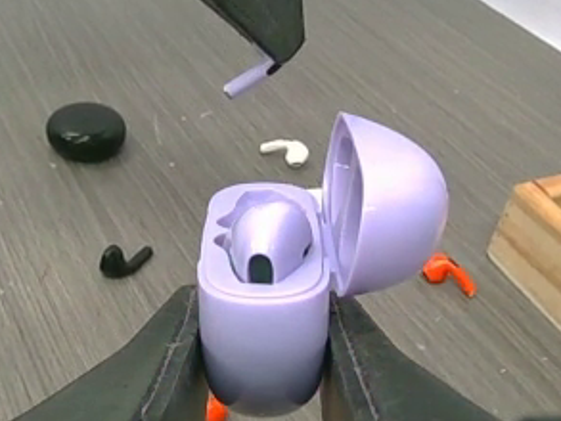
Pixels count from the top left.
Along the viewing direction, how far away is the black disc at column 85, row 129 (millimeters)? 462
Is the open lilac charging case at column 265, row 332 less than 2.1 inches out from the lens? no
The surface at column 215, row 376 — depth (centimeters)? 11.6
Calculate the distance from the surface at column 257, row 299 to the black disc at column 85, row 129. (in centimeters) 37.8
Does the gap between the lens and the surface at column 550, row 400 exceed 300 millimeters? yes
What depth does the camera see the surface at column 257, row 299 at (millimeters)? 107
